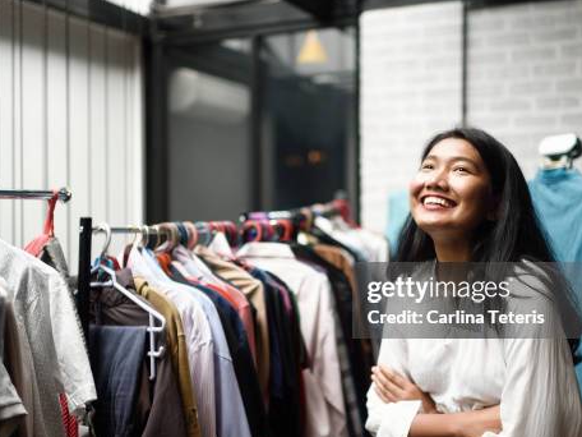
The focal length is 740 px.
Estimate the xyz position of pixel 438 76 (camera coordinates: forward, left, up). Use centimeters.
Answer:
(388, -77, 75)

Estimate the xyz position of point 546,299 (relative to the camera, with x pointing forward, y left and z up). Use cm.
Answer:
(149, -51, -16)

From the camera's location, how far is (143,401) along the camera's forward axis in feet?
5.94

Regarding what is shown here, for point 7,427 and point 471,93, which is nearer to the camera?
point 7,427

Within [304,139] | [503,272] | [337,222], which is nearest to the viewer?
[503,272]

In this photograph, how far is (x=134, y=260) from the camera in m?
2.07

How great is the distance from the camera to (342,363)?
2.38m

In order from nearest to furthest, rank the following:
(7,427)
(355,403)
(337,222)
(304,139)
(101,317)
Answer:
(7,427)
(101,317)
(355,403)
(337,222)
(304,139)

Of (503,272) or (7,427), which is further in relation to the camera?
(503,272)

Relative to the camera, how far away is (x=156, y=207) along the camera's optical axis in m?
4.53

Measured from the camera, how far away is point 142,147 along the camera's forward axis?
14.9ft

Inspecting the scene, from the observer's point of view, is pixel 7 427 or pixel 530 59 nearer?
pixel 7 427

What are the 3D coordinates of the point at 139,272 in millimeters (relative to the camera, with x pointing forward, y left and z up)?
(2041, 420, -150)

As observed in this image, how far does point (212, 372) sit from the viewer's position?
191 cm

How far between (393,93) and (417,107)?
0.16 meters

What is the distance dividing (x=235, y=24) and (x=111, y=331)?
2879mm

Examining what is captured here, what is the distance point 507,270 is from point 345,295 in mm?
1035

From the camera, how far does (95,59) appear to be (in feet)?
13.1

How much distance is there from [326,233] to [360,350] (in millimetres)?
605

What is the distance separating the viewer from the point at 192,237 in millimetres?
2307

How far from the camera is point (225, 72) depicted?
4.46 metres

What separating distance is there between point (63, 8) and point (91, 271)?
1806 mm

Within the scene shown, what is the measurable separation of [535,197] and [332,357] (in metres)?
1.01
